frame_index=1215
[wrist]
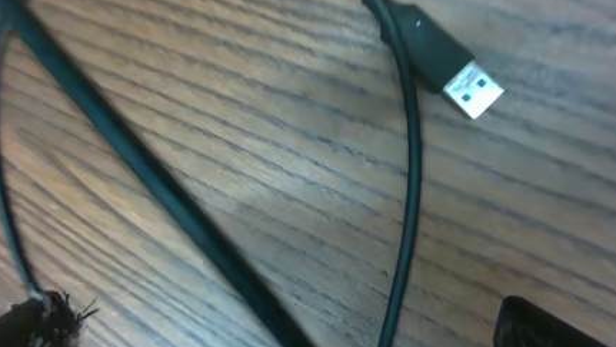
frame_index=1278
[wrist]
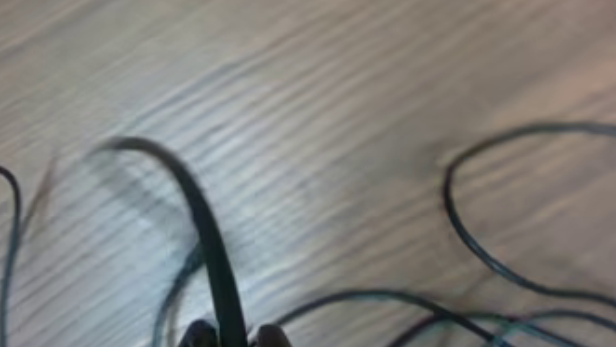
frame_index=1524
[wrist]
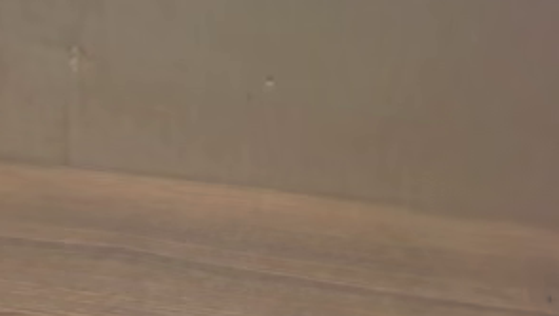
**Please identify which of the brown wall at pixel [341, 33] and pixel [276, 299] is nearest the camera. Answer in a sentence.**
Between the brown wall at pixel [341, 33] and pixel [276, 299], the lens is nearest to pixel [276, 299].

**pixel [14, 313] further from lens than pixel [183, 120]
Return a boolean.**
False

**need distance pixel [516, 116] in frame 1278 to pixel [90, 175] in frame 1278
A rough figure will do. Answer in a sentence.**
The 3D distance between pixel [516, 116] in frame 1278 and pixel [90, 175] in frame 1278 comes to 273 mm.

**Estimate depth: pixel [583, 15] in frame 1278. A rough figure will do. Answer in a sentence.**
Pixel [583, 15] in frame 1278 has a depth from the camera of 399 mm.

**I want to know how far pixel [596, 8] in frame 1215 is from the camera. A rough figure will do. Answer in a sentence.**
The distance from the camera to pixel [596, 8] in frame 1215 is 132 mm.

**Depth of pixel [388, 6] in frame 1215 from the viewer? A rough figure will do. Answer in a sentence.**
Pixel [388, 6] in frame 1215 has a depth from the camera of 143 mm.

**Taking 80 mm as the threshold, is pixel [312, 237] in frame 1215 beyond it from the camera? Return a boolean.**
True

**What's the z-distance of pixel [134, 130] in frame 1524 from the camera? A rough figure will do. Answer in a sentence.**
Measured from the camera, pixel [134, 130] in frame 1524 is 618 mm away.

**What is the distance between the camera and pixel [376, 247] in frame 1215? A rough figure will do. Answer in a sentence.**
Looking through the camera, pixel [376, 247] in frame 1215 is about 153 mm away.

